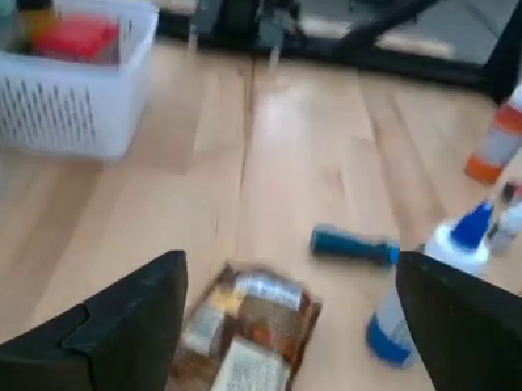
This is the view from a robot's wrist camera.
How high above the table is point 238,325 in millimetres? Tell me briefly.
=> Point 238,325 is 18 mm above the table.
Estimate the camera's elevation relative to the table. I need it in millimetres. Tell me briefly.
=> The lens's height over the table is 231 mm.
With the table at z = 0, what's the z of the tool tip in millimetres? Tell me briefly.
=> The fingertips are 147 mm off the table.
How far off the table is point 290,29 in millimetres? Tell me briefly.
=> Measured up from the table, point 290,29 is at 23 mm.
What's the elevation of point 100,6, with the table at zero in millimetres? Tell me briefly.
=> Point 100,6 is 83 mm above the table.
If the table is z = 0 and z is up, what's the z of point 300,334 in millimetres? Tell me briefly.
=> Relative to the table, the height of point 300,334 is 17 mm.
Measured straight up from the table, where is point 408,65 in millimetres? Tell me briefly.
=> Point 408,65 is 15 mm above the table.
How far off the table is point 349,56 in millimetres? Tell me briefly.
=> Measured up from the table, point 349,56 is at 18 mm.
